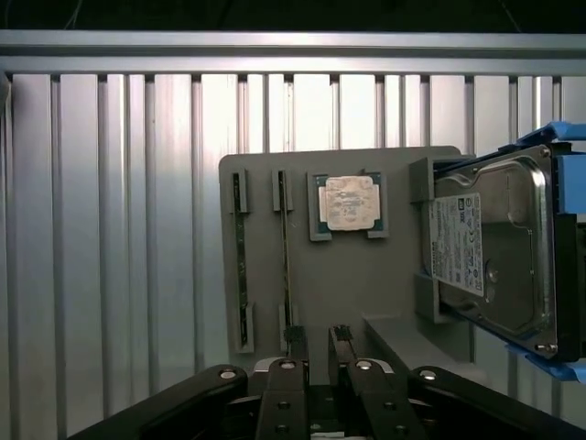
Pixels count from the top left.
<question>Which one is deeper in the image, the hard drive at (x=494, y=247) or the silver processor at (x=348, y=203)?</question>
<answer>silver processor</answer>
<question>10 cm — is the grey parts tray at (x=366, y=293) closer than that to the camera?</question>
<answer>no</answer>
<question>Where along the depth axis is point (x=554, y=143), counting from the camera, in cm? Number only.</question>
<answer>16.2</answer>
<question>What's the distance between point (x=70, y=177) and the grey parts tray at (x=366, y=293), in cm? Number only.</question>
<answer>27.1</answer>
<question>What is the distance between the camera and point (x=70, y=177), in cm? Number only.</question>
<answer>30.4</answer>
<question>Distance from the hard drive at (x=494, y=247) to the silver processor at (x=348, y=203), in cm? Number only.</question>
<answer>11.8</answer>
